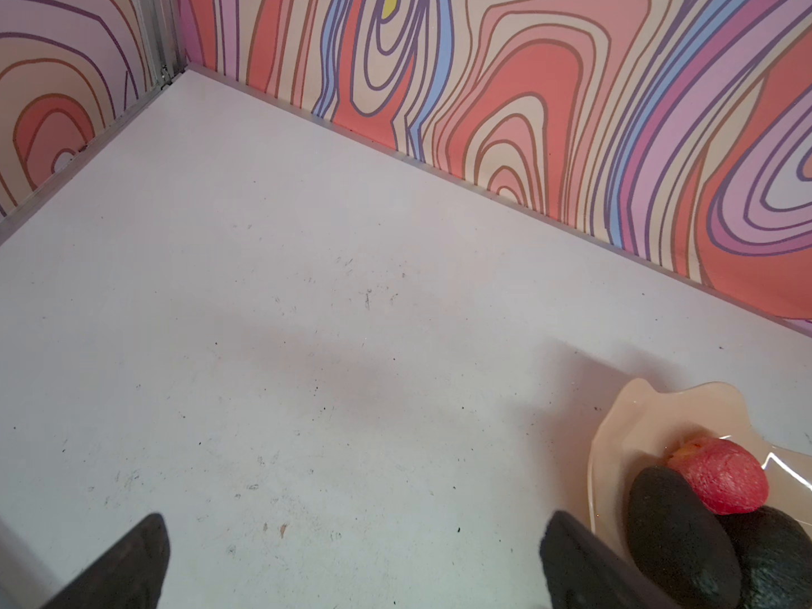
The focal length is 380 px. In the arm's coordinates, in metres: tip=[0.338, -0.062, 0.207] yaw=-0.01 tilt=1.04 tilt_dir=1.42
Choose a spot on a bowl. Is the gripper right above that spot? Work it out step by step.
Bowl: at (649, 421)
Where the gripper would land: (281, 561)
Error right in the picture: about 0.301 m
Error up in the picture: about 0.094 m
Picture right, in the arm's axes = (cos(yaw), sin(yaw)) = (cos(-0.01), sin(-0.01)) = (1.000, -0.010)
Picture up, in the arm's axes = (-sin(yaw), cos(yaw)) = (0.010, 1.000)
Move = error right * picture right + error up * picture up = 0.301 * (1.000, -0.010) + 0.094 * (0.010, 1.000) = (0.302, 0.091) m
Target = tip + move = (0.338, -0.062) + (0.302, 0.091) = (0.640, 0.029) m
Distance to move = sqrt(0.302^2 + 0.091^2) = 0.315 m
Lined up (within 0.02 m)? 0.315 >= 0.02, so no
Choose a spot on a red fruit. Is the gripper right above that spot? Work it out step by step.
Red fruit: at (724, 475)
Where the gripper would land: (281, 561)
Error right in the picture: about 0.323 m
Error up in the picture: about 0.049 m
Picture right, in the arm's axes = (cos(yaw), sin(yaw)) = (cos(-0.01), sin(-0.01)) = (1.000, -0.010)
Picture up, in the arm's axes = (-sin(yaw), cos(yaw)) = (0.010, 1.000)
Move = error right * picture right + error up * picture up = 0.323 * (1.000, -0.010) + 0.049 * (0.010, 1.000) = (0.323, 0.046) m
Target = tip + move = (0.338, -0.062) + (0.323, 0.046) = (0.661, -0.016) m
Distance to move = sqrt(0.323^2 + 0.046^2) = 0.326 m
Lined up (within 0.02 m)? 0.326 >= 0.02, so no
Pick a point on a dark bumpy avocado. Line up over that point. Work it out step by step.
Dark bumpy avocado: at (679, 543)
Where the gripper would land: (281, 561)
Error right in the picture: about 0.274 m
Error up in the picture: about 0.008 m
Picture right, in the arm's axes = (cos(yaw), sin(yaw)) = (cos(-0.01), sin(-0.01)) = (1.000, -0.010)
Picture up, in the arm's axes = (-sin(yaw), cos(yaw)) = (0.010, 1.000)
Move = error right * picture right + error up * picture up = 0.274 * (1.000, -0.010) + 0.008 * (0.010, 1.000) = (0.274, 0.005) m
Target = tip + move = (0.338, -0.062) + (0.274, 0.005) = (0.612, -0.057) m
Distance to move = sqrt(0.274^2 + 0.005^2) = 0.274 m
Lined up before moving (within 0.02 m)? 0.274 >= 0.02, so no
